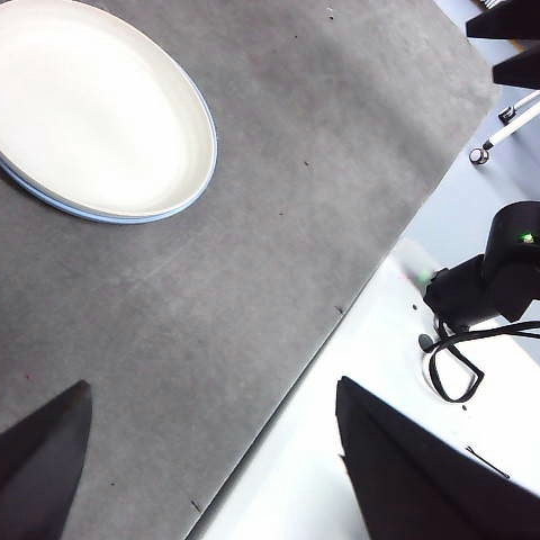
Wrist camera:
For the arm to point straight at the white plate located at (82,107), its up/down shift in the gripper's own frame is 0.049 metres up.
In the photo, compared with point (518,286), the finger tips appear lower.
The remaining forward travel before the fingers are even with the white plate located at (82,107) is 0.340 metres.
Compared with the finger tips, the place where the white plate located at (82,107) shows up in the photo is higher.
